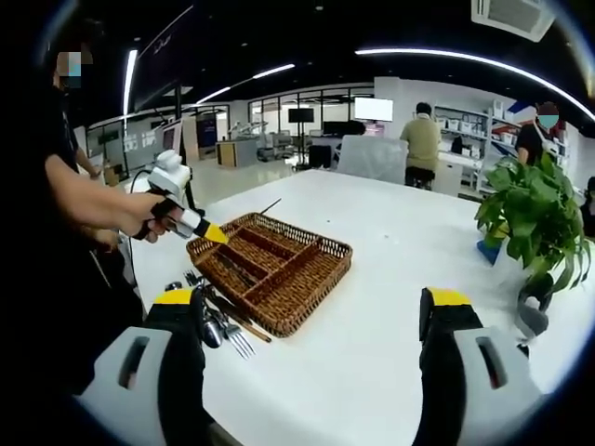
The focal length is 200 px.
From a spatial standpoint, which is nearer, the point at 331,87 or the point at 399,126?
the point at 399,126

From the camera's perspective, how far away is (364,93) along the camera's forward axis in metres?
4.97

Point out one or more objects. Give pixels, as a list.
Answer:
- table (372,372)
- potted plant (528,223)

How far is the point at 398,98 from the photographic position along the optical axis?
440.0cm

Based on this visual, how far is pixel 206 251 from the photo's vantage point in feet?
1.59

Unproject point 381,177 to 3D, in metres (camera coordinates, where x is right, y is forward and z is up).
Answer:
(0.441, 1.125, 0.178)

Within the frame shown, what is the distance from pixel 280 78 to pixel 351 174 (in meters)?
5.70

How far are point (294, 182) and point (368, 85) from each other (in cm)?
543.1

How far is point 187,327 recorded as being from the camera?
6.3cm

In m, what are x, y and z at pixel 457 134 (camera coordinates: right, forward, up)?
(3.793, 3.679, 1.860)

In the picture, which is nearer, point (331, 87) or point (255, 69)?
point (255, 69)

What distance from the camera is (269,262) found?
452 mm

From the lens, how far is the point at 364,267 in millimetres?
434

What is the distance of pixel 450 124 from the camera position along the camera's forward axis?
366.7 centimetres

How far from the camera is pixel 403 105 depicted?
4.40 metres

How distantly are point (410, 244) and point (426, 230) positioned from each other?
0.12 meters

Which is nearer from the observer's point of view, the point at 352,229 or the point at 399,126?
the point at 352,229

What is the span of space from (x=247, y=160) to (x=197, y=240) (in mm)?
5161
